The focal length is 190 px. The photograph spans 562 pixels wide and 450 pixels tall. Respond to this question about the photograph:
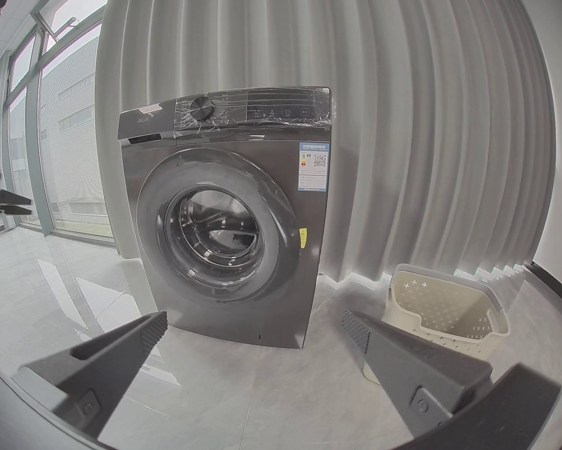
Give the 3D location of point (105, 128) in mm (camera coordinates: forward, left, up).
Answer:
(760, 1023, 575)

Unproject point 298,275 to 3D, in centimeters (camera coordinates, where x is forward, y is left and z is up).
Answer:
(52.9, -5.0, -14.1)

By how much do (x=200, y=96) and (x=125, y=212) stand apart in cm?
103.2

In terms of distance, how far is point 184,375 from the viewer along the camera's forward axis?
1.652 ft

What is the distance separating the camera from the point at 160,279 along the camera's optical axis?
0.58 metres

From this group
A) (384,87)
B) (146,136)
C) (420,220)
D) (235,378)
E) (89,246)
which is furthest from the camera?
(89,246)

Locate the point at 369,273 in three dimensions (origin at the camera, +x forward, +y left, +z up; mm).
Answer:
(1052, -513, -281)

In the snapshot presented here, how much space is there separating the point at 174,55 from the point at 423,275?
1.41 m

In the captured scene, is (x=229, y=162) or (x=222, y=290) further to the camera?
(x=222, y=290)

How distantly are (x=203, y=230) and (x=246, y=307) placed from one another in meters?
0.28

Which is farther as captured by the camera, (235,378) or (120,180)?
(120,180)

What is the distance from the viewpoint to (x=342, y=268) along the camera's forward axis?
3.319 feet

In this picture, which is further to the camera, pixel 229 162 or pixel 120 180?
pixel 120 180

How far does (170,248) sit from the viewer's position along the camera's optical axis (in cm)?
53.0

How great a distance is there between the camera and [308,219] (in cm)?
46.8

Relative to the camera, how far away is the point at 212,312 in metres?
0.61

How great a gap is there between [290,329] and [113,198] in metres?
1.24

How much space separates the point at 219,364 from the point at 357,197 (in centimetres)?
90.2

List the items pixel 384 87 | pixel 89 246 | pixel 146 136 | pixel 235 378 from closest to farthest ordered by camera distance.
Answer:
pixel 146 136 < pixel 235 378 < pixel 384 87 < pixel 89 246

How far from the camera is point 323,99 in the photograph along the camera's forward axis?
0.37 metres

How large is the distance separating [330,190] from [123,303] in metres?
1.21

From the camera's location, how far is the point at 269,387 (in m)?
0.52

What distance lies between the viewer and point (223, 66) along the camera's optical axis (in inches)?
26.74
